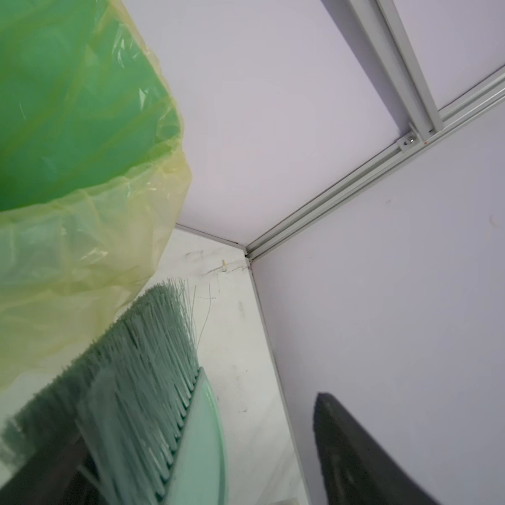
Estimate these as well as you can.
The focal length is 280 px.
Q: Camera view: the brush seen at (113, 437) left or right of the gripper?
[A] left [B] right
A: [A]
